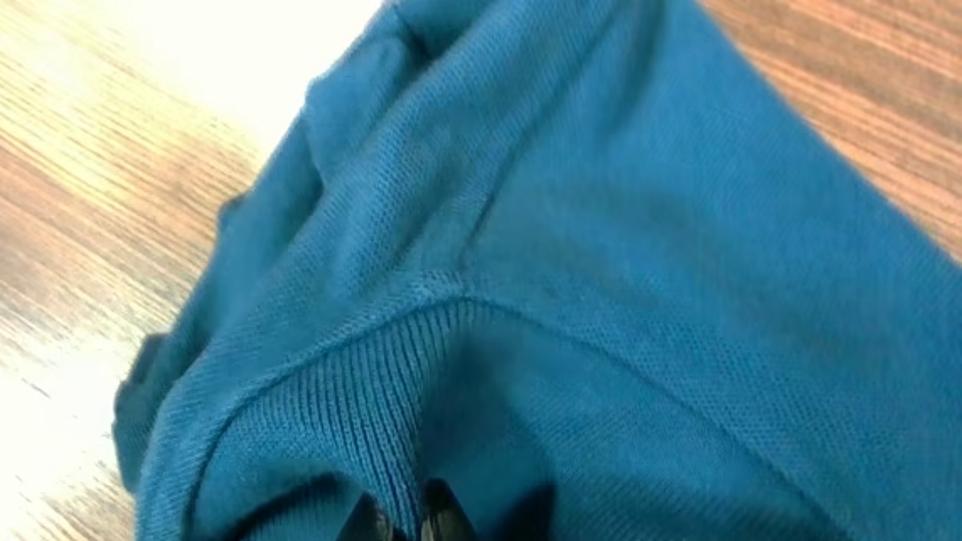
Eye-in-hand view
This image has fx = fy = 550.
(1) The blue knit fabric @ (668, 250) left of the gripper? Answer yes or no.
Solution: No
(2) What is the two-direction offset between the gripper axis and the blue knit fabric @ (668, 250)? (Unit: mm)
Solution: Go 68 millimeters to the right and 22 millimeters up.
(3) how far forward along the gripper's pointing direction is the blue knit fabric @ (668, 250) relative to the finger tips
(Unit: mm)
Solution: Roughly 70 millimeters ahead of the tips.
